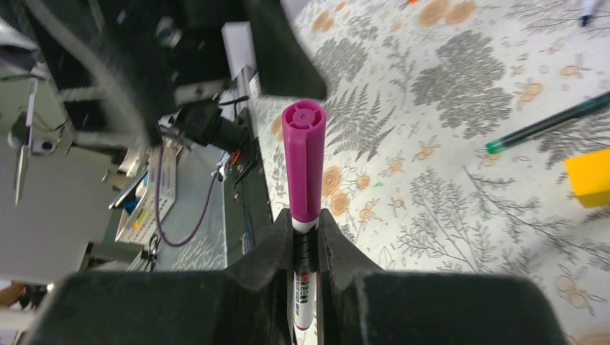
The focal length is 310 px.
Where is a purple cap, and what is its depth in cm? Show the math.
Pixel: (303, 115)
Edges: (285, 161), (323, 161)
Span in the image = 323 - 285 = 38 px
Real span ≈ 1.1 cm
Depth = focal length * real span / span in the image = 310 * 1.1 / 38 = 9.0 cm
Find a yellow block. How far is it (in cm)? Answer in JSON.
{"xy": [588, 167], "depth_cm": 18.3}
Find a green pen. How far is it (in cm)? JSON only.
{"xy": [593, 104], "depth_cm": 20.8}
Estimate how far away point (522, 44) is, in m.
0.270
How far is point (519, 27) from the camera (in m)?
0.278
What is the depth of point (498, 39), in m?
0.290
